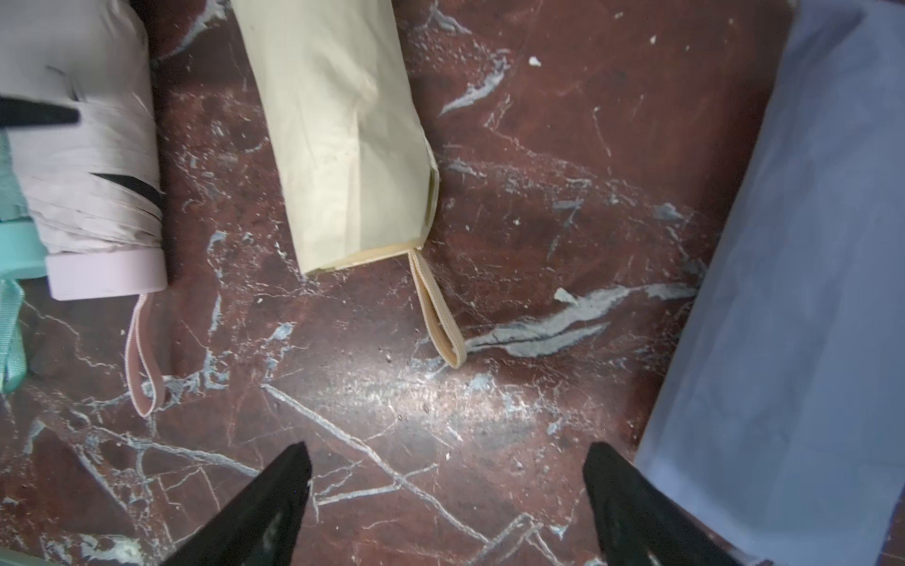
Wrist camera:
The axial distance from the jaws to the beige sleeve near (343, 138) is 6 cm.
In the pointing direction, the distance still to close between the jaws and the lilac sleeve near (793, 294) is 3 cm.
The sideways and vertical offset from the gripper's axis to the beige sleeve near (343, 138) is 4 cm to the left and 8 cm up.
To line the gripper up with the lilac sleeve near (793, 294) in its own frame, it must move 4 cm up.
